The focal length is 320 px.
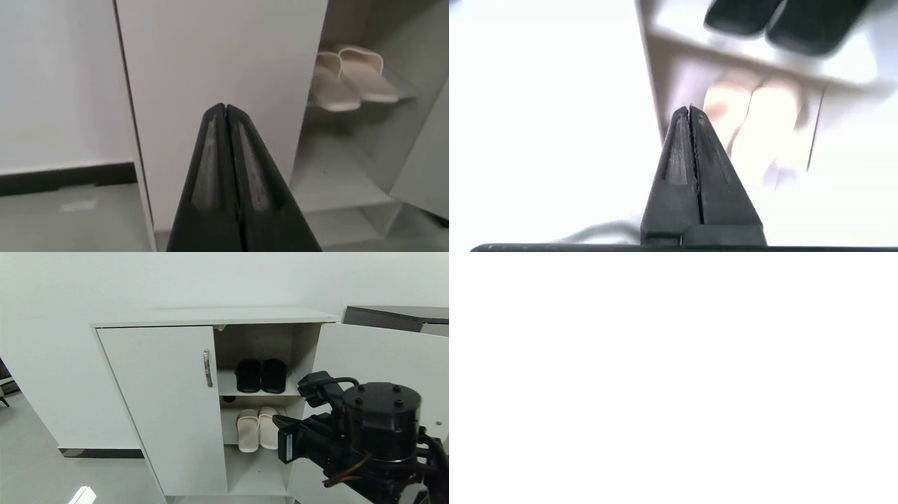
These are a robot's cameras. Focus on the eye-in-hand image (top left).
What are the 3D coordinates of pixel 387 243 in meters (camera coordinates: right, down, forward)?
(0.358, 0.260, 0.714)

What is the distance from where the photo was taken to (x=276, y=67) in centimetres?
41.6

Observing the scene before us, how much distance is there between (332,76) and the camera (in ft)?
1.884

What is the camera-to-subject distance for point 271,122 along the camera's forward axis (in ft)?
1.529

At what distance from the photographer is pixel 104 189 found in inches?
30.78

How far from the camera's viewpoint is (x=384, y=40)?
63.8cm

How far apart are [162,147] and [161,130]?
32 millimetres

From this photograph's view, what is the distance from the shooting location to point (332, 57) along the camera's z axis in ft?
1.902

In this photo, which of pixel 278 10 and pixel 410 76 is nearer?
pixel 278 10

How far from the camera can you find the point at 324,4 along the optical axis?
382mm

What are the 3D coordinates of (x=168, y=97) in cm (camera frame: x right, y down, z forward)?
(-7.5, -3.8, 41.0)

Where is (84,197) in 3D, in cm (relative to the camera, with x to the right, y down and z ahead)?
(-35.0, 17.9, 75.6)

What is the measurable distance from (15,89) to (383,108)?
747 millimetres

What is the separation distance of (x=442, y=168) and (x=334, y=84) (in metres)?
0.234

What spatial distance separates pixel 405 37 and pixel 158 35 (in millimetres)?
463

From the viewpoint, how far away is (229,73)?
40.8 centimetres

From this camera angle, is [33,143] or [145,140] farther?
[33,143]

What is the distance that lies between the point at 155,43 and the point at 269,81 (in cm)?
15.8

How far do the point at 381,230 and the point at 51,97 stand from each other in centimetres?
75.3

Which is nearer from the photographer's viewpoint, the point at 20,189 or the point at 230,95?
the point at 230,95

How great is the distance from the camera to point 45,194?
0.757 metres
